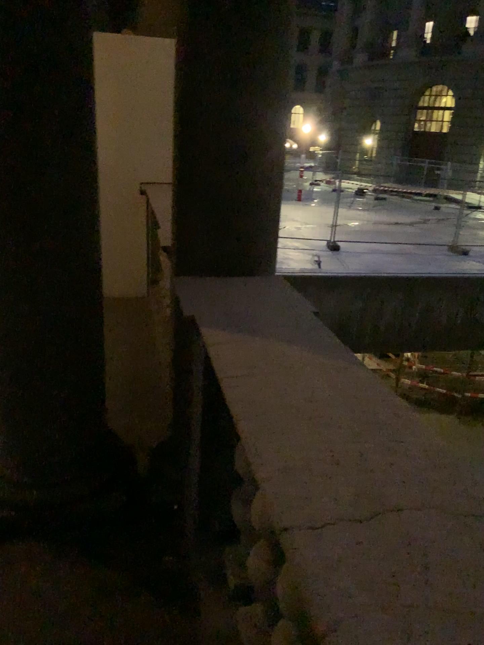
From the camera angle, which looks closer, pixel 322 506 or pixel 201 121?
pixel 322 506

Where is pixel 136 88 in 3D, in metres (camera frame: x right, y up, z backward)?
(-0.83, 1.80, -4.23)

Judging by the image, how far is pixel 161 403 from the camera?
299cm

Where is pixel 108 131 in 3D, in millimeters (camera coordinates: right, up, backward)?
(-1070, 1488, -4312)

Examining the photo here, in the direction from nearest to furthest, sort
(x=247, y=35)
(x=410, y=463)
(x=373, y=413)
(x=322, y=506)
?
(x=322, y=506) < (x=410, y=463) < (x=373, y=413) < (x=247, y=35)

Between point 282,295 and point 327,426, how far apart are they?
805 mm

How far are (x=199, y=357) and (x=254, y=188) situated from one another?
0.63 m

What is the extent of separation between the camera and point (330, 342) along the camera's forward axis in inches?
52.1

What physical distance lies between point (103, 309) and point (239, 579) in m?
3.22

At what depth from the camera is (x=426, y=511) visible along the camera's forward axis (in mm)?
724

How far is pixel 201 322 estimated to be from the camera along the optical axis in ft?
4.55

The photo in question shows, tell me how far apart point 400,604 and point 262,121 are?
1.54 meters

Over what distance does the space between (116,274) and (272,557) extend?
12.3 feet

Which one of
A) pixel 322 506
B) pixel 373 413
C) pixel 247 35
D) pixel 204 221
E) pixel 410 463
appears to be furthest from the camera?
pixel 204 221

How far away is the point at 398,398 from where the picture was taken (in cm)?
111

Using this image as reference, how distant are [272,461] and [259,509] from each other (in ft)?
1.40

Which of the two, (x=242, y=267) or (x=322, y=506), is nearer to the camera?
(x=322, y=506)

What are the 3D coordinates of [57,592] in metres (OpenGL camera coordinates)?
(-0.61, -0.92, -1.77)

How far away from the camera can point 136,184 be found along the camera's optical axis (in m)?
4.43

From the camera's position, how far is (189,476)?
2072mm

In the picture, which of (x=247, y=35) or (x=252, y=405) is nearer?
(x=252, y=405)

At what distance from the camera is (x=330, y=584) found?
0.61 m

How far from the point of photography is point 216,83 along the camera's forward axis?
5.65ft
